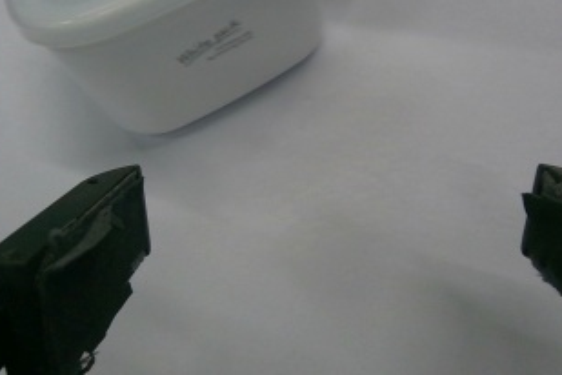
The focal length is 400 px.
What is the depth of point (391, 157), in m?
0.151
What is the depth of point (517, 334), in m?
0.112
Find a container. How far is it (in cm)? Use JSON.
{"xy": [175, 19], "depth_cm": 13.3}
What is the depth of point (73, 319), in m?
0.064
